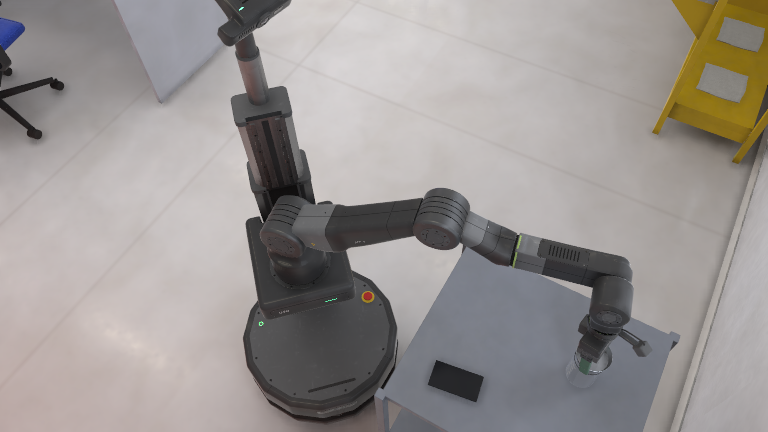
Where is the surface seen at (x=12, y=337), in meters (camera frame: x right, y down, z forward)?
(-1.509, 0.494, 2.492)

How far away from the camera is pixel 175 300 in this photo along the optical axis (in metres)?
2.567

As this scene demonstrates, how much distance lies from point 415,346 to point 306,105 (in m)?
1.943

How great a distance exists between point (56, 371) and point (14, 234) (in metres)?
0.746

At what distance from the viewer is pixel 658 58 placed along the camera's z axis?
10.833 ft

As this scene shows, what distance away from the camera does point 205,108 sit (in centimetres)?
317.7

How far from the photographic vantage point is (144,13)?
2.850 m

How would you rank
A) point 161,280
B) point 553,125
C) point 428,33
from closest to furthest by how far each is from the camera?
point 161,280 → point 553,125 → point 428,33

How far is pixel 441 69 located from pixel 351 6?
73.8cm

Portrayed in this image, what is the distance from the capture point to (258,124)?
56.74 inches

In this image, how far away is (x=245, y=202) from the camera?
9.312ft

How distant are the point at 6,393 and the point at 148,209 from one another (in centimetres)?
92.9

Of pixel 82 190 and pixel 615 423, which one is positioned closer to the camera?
pixel 615 423

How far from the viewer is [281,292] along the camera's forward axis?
1.622 metres

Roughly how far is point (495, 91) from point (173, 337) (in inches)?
77.35

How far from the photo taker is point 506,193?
283.1 cm

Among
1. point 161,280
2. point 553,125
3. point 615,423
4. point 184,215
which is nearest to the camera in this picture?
point 615,423

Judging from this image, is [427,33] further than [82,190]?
Yes

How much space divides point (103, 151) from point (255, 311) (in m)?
1.373

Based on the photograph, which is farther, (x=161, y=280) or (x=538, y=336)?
(x=161, y=280)

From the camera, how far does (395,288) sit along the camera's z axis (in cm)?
257.3

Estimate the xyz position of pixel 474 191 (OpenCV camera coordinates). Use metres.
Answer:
(0.419, -0.114, 2.842)

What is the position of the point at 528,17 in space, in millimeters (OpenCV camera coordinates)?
(828, -1137, 3514)
